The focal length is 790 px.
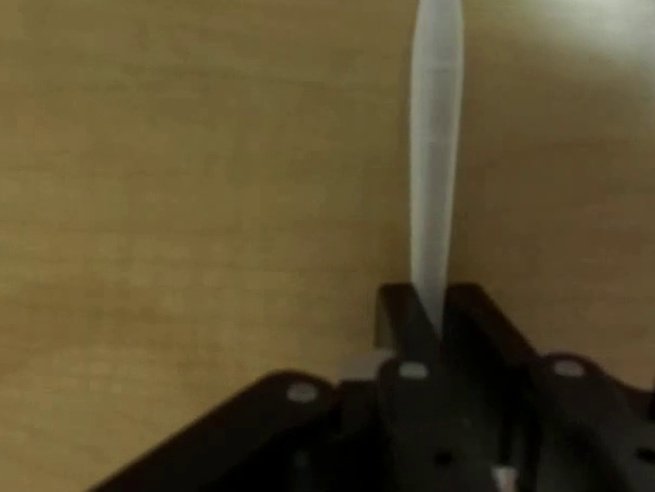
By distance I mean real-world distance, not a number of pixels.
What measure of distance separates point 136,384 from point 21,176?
2.17 inches

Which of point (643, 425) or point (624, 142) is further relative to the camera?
point (624, 142)

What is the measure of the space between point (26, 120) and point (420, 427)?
122 millimetres

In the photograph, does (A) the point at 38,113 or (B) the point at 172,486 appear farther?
(A) the point at 38,113

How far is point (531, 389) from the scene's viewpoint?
124mm

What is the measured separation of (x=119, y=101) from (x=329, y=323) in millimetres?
68

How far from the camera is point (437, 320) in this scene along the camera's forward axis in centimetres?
16.3

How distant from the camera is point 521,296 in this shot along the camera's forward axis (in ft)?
0.559

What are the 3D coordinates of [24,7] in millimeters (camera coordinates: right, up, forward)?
(-68, 53, 177)

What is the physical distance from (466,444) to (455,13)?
8.7 centimetres

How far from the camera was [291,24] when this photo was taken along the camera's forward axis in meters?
0.170

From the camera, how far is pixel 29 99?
0.179 metres

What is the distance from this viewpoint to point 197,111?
175 millimetres

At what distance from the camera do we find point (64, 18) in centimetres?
17.6

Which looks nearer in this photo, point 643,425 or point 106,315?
point 643,425

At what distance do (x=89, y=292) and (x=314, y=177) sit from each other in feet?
0.195

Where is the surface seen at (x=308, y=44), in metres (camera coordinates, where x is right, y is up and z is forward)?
(-0.004, 0.043, 0.170)

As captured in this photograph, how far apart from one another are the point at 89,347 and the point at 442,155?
3.66 inches

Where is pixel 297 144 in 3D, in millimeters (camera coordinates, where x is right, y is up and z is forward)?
(-7, 22, 173)

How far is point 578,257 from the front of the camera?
0.168 m

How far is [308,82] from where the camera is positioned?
171 mm
